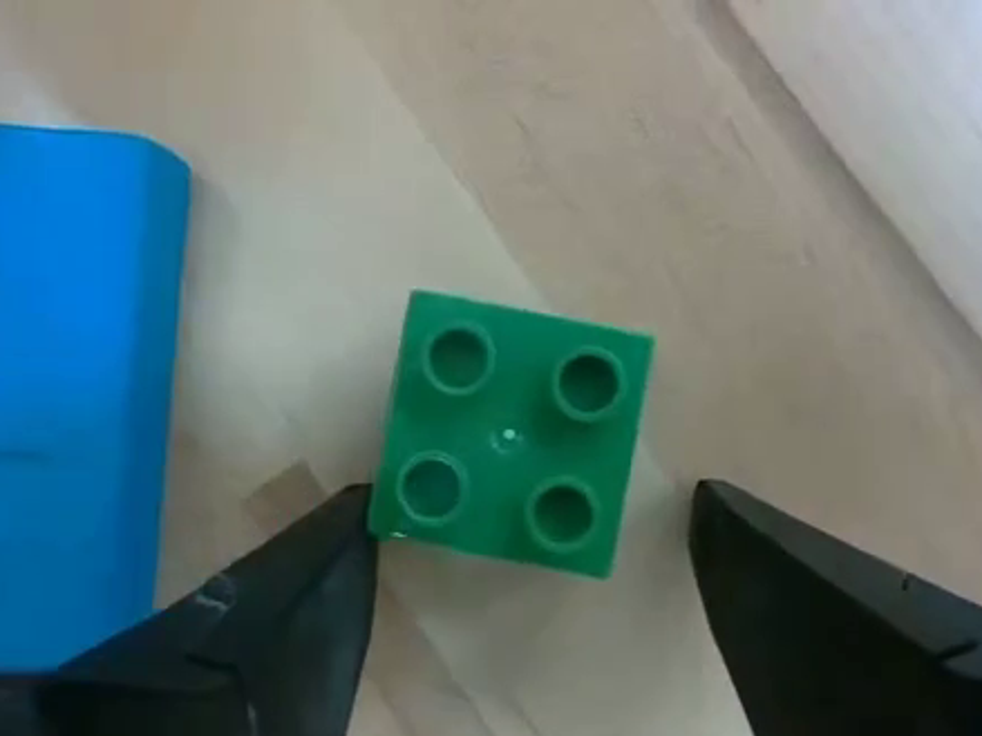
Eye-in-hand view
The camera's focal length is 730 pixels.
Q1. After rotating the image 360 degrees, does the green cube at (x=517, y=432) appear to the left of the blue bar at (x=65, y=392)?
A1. no

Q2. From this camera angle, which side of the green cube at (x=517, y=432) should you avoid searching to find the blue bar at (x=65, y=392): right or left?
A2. right

